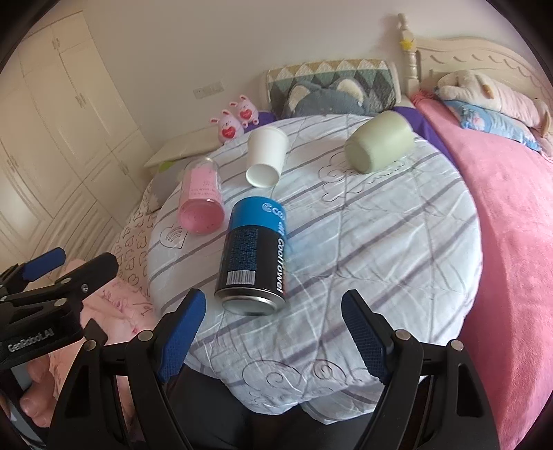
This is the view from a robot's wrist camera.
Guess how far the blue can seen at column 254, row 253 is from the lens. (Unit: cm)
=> 18.1
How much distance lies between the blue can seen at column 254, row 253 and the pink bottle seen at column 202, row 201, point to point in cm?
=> 12.7
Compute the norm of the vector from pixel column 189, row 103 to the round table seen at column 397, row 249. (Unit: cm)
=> 171.0
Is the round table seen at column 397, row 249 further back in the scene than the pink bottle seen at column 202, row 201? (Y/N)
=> N
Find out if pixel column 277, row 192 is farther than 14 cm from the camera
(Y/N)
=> Y
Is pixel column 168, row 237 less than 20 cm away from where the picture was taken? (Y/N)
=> N
